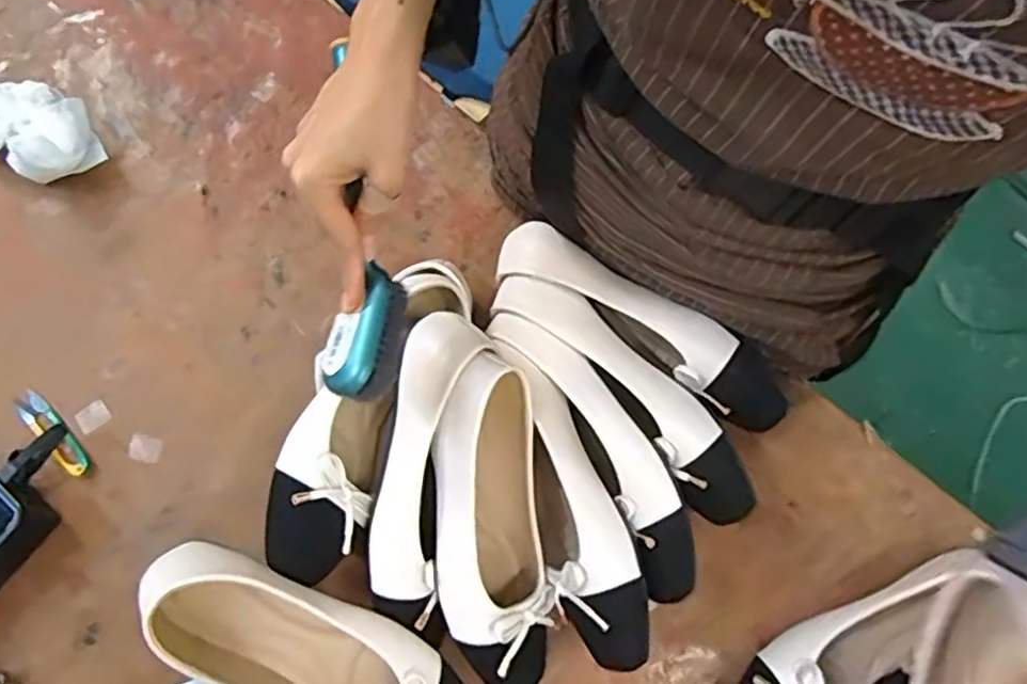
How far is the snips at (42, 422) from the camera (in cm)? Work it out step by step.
Endpoints: (22, 395), (87, 473)
Real size ≈ 8.9 cm
Size in pixels = √((87 - 22)² + (473 - 395)²) = 102 px
Focal length ≈ 690 px
Depth = focal length · real size / size in pixels = 690 · 8.9 / 102 = 60.2 cm
